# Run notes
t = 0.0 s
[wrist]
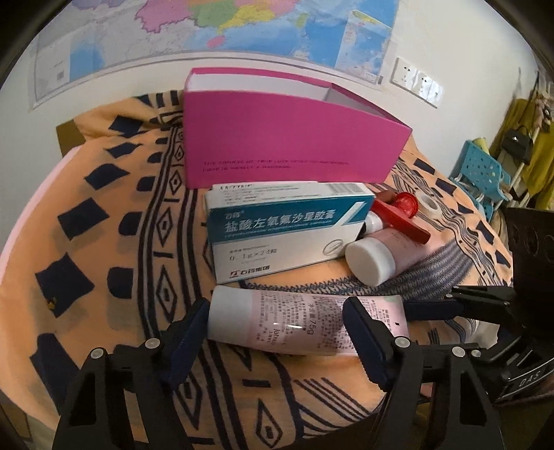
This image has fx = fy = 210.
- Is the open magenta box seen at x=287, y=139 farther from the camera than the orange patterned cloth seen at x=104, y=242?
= yes
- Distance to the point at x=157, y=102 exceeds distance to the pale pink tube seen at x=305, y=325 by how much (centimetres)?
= 18.7
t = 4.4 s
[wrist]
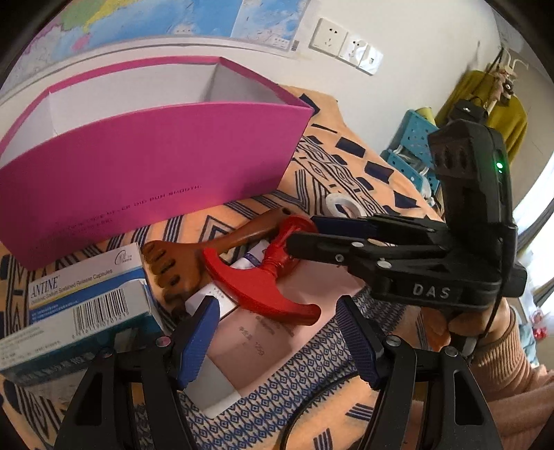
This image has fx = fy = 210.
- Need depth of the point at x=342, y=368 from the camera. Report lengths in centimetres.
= 14.0
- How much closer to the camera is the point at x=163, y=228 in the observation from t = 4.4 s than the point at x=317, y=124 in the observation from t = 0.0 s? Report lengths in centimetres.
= 2.5
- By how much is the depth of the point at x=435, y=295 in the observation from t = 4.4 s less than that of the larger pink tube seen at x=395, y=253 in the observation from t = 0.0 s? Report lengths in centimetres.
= 6.8
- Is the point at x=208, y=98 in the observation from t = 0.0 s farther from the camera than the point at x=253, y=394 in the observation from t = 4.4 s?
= yes
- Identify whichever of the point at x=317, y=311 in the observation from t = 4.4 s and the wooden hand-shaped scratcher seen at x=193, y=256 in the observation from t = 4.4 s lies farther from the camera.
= wooden hand-shaped scratcher seen at x=193, y=256 in the observation from t = 4.4 s
